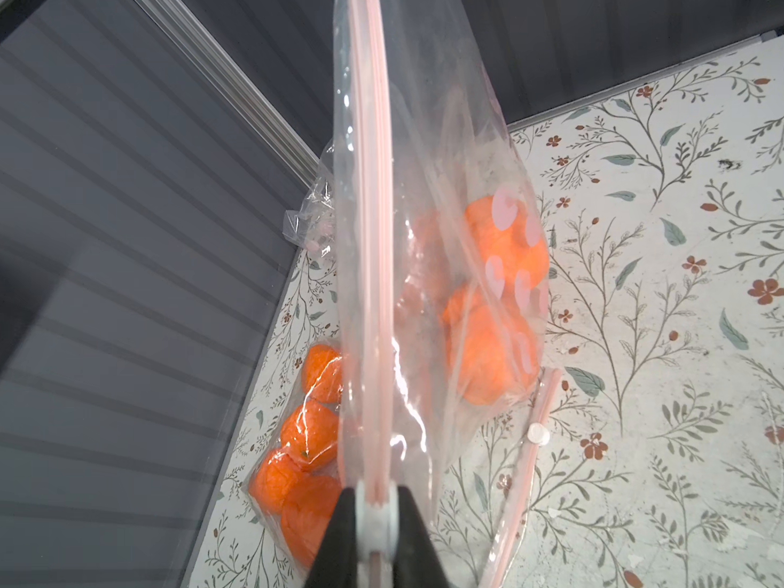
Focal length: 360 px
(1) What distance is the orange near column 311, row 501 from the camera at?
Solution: 13.0 in
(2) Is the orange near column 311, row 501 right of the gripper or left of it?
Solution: Left
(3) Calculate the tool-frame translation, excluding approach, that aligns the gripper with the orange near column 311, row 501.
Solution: Left: 2.2 in, down: 8.4 in
